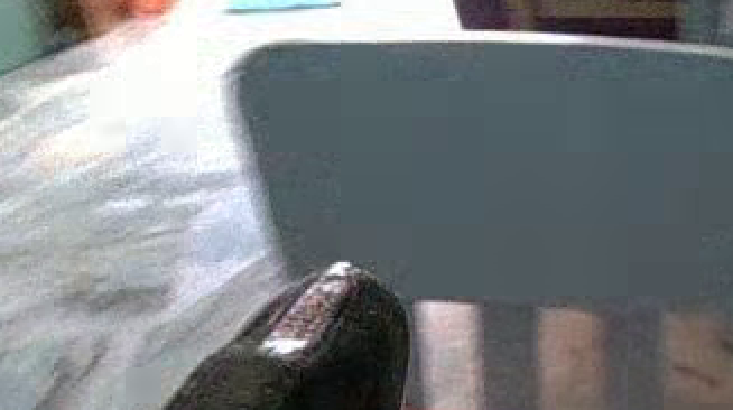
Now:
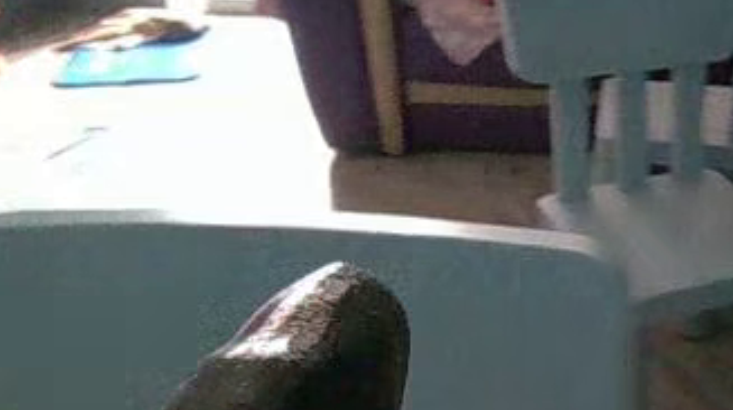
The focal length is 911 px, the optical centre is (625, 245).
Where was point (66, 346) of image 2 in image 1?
[322, 142]
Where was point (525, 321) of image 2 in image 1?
[688, 117]
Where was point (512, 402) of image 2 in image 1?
[675, 189]
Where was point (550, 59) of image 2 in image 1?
out of view
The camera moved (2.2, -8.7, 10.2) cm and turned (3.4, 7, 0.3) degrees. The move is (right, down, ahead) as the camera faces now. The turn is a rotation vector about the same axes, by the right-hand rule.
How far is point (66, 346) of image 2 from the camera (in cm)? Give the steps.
Same point in image 1: (322, 142)
Lens distortion: small
With the camera's turn undone = (322, 142) rotated by (-3.4, -7, -0.3) degrees = (194, 195)
Shift in y = 195 - 346 = -151 px
Pixels from centre = 195 - 245 = -50 px
Depth = (focal length * move down - pixels from centre * move ahead) / shift = (911 * (-8.7) - (-50) * 10.2) / (-151) = (-7925.7 - (-510)) / (-151) = -7415.7 / (-151) = 49.1 cm
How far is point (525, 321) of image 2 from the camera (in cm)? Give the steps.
Same point in image 1: (688, 117)
Lens distortion: small
With the camera's turn undone = (688, 117) rotated by (-3.4, -7, -0.3) degrees = (576, 172)
Shift in y = 172 - 321 = -149 px
Pixels from centre = 172 - 245 = -73 px
Depth = (focal length * move down - pixels from centre * move ahead) / shift = (911 * (-8.7) - (-73) * 10.2) / (-149) = (-7925.7 - (-744.6)) / (-149) = -7181.1 / (-149) = 48.2 cm
